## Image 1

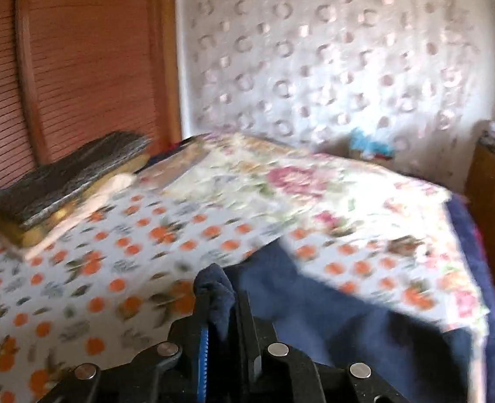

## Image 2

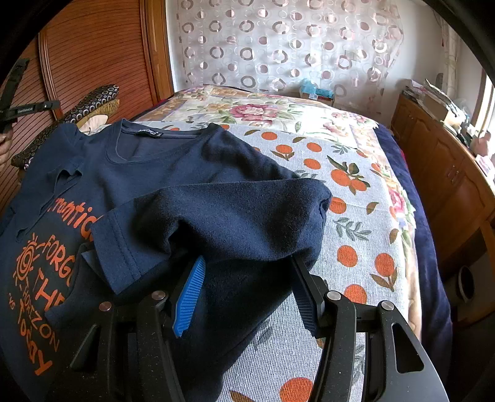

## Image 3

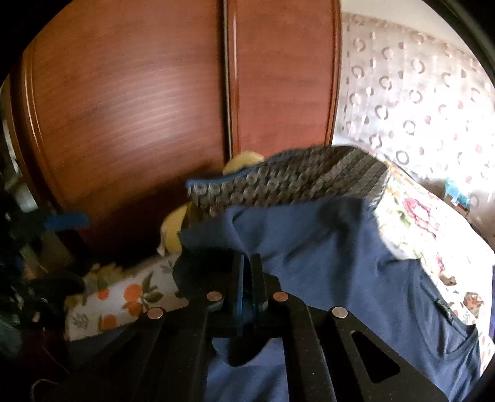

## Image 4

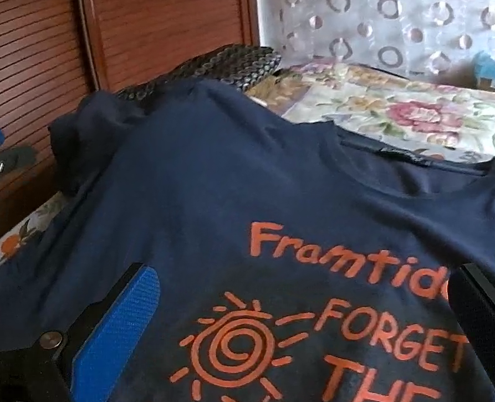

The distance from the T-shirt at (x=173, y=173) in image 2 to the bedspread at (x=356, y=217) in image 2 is nineteen centimetres.
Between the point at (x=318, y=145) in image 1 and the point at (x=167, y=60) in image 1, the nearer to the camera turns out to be the point at (x=167, y=60) in image 1.
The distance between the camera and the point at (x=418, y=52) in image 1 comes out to one hundred thirty-two centimetres.
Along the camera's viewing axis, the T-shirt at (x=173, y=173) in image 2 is eighteen centimetres out.
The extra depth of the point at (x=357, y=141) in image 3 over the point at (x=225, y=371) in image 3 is one hundred fifty-one centimetres.
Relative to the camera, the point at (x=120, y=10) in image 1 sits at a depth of seventy-two centimetres.
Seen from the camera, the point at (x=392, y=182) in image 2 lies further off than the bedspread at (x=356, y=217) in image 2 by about forty-two centimetres.
